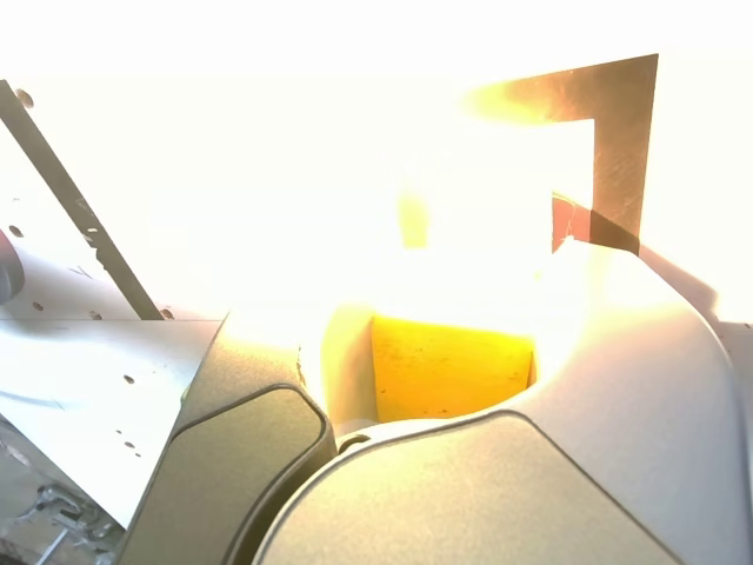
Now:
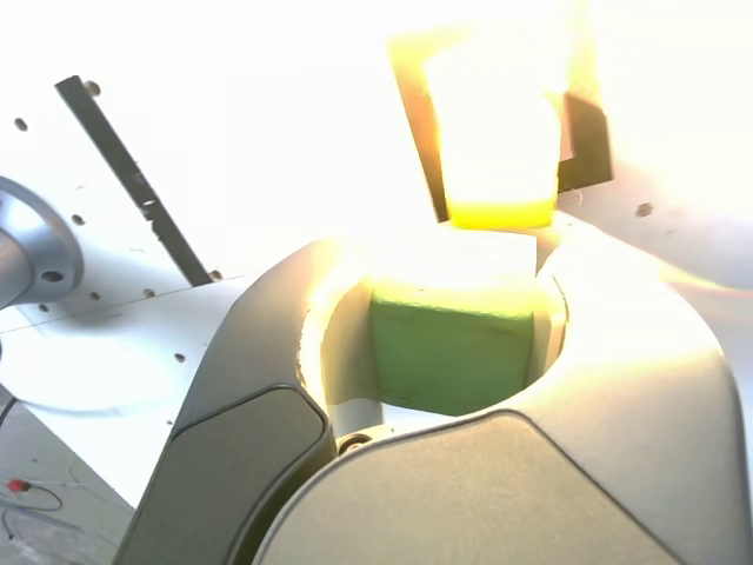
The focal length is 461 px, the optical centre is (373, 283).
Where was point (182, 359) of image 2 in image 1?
[132, 381]
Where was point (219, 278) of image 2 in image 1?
[170, 317]
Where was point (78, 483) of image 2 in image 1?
hidden
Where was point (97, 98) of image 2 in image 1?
[30, 110]
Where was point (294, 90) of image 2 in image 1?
[261, 144]
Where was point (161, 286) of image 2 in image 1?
[108, 312]
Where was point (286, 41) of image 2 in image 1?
[253, 88]
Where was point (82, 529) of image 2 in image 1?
hidden
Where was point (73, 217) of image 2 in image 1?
[10, 227]
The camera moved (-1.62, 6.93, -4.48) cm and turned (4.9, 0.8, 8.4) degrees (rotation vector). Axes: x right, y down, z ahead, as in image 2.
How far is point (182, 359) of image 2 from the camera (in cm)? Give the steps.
Match in image 1: (132, 381)
Lens distortion: small
Without the rotation = (132, 381) rotated by (-4.9, -0.8, -8.4) degrees = (138, 460)
Shift in y = 460 − 359 = 101 px
Pixels from centre = 460 − 283 = 177 px
Depth = (focal length × move down − pixels from centre × move ahead) ÷ shift = (461 × 6.93 − 177 × (-4.48)) ÷ 101 = (3194.73 − (-792.96)) ÷ 101 = 3987.69 ÷ 101 = 39.5 cm
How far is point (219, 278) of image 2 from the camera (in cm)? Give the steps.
Match in image 1: (170, 317)
Lens distortion: small
Without the rotation = (170, 317) rotated by (-4.9, -0.8, -8.4) degrees = (170, 388)
Shift in y = 388 − 278 = 110 px
Pixels from centre = 388 − 283 = 105 px
Depth = (focal length × move down − pixels from centre × move ahead) ÷ shift = (461 × 6.93 − 105 × (-4.48)) ÷ 110 = (3194.73 − (-470.4)) ÷ 110 = 3665.13 ÷ 110 = 33.3 cm
